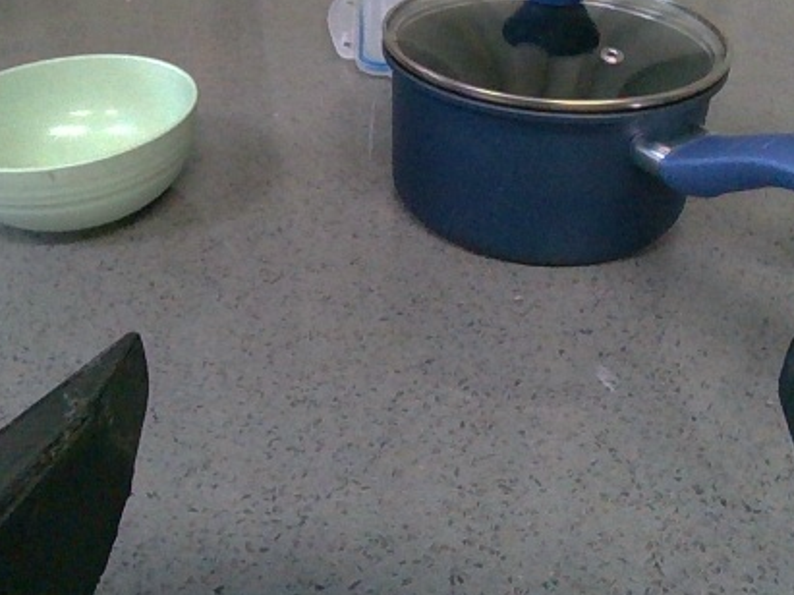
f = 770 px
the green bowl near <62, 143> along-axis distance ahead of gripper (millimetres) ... 308
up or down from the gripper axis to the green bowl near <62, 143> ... down
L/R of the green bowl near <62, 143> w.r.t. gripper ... left
